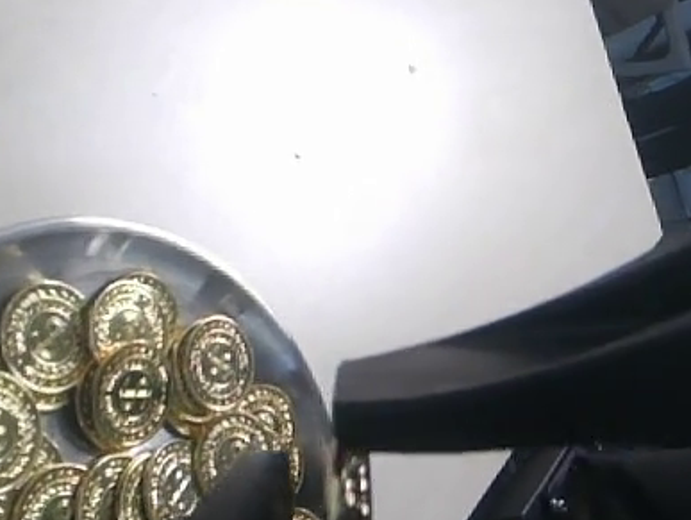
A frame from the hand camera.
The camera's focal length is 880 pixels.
What is the distance between the surface at (586,177) and the surface at (393,417), measured point to point? Give it in centimetres.
Answer: 62.7
What's farther from the viewpoint: the surface at (586,177) or the surface at (172,67)?
Answer: surface at (586,177)
Judge whether the surface at (502,40) lies more than 100 cm away from the camera. True or false?
Answer: false
Quick sanity check: the surface at (599,336) more than 6 cm out from the camera? True or false?
Answer: true
Check whether the surface at (393,417) lies at a greater depth than the surface at (250,499). True or false?
Answer: true
Where along the depth axis is the surface at (372,136), counting from the camera? Give it in centimetres.
Answer: 46.6
If you stretched a string from the surface at (502,40) straight to the surface at (372,136), how long would it be? Give it in centimetres.
Answer: 21.9
The surface at (250,499) to the surface at (172,67), how far? Give it in centimetres.
Answer: 28.6
